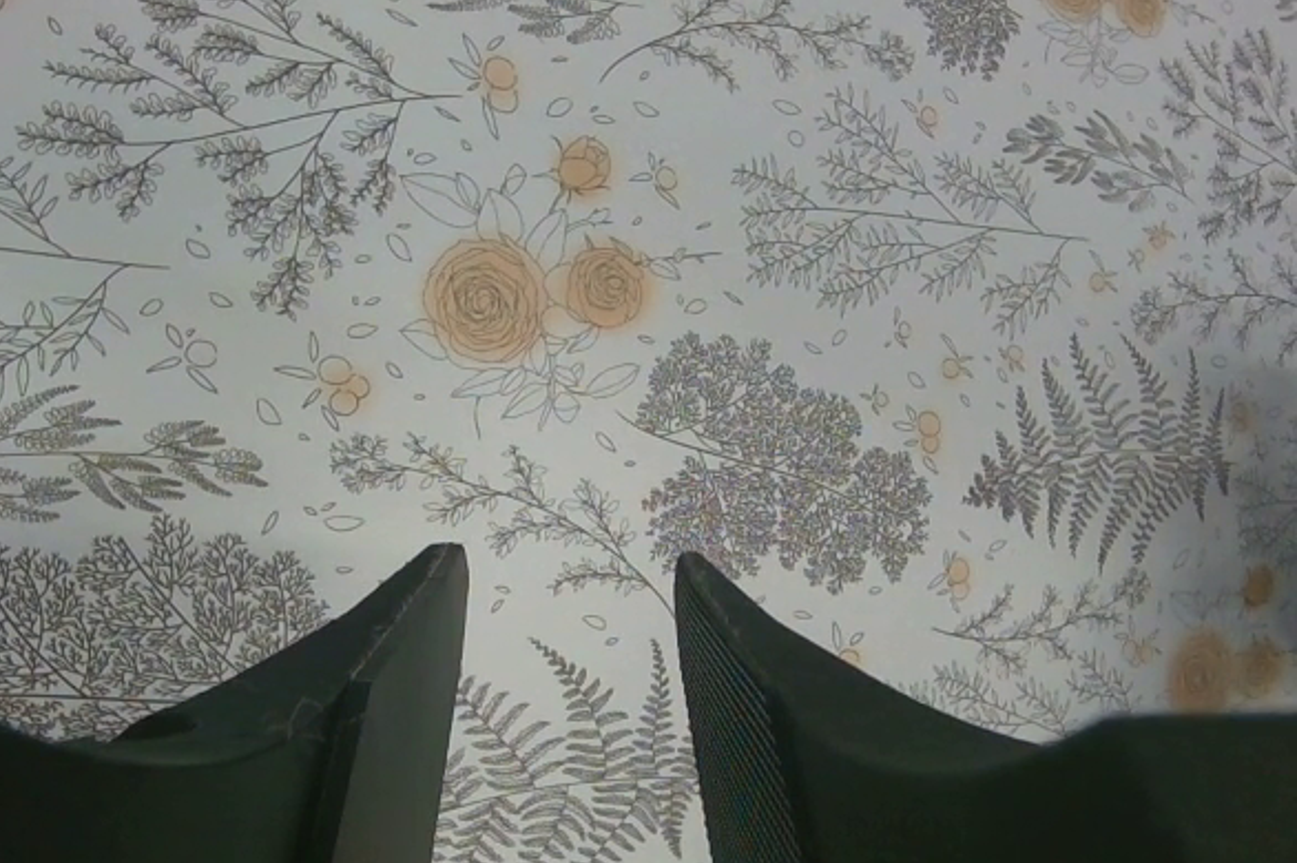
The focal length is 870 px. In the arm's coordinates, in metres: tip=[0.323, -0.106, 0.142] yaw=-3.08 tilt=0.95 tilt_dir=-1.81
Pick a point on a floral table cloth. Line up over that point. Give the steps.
Floral table cloth: pixel (846, 262)
Going straight down, the gripper lands at: (414, 528)
Error right in the image ≈ 0.156 m
Error up in the image ≈ 0.095 m
Image right, in the arm's axes = (cos(yaw), sin(yaw)) = (cos(-3.08), sin(-3.08)) = (-0.998, -0.062)
Image up, in the arm's axes = (-sin(yaw), cos(yaw)) = (0.062, -0.998)
Move = error right * image right + error up * image up = 0.156 * (-0.998, -0.062) + 0.095 * (0.062, -0.998) = (-0.150, -0.104) m
Target = tip + move = (0.323, -0.106) + (-0.150, -0.104) = (0.173, -0.210) m
Distance to move = sqrt((-0.150)^2 + (-0.104)^2) = 0.183 m
Lined up before the move (within 0.02 m)? 0.183 >= 0.02, so no
